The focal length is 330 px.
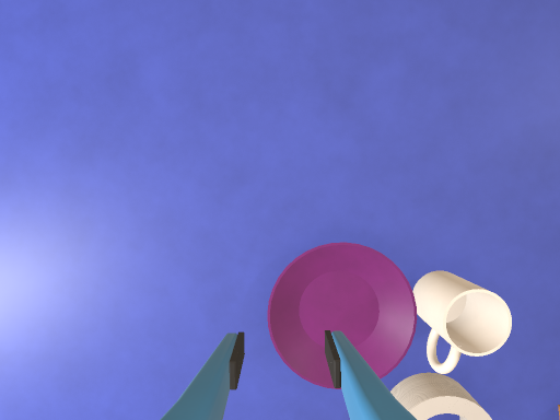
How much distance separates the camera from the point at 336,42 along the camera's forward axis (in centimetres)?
39.3

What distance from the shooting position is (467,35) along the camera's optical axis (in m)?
0.39

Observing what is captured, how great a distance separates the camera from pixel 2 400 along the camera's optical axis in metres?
0.42

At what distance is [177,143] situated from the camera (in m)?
0.40

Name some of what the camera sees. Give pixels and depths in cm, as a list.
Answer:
- mug (465, 319): 38.6 cm
- plate (341, 303): 40.1 cm

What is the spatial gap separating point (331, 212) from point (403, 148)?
11.3 centimetres

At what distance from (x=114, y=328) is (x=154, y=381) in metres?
0.08

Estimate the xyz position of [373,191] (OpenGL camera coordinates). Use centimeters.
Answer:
(11.2, 2.2, -39.9)

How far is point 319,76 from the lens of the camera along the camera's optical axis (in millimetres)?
395

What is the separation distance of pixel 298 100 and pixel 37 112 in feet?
1.03

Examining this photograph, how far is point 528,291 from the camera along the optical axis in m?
0.40

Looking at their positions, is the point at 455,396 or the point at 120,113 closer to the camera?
the point at 455,396

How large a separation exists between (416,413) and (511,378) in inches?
5.58

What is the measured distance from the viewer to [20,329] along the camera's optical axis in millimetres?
415

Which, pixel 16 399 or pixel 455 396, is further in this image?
pixel 16 399

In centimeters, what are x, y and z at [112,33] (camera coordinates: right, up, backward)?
(-20.0, 21.0, -39.8)

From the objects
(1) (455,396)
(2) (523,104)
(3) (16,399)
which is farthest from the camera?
(3) (16,399)

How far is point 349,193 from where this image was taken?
0.40m
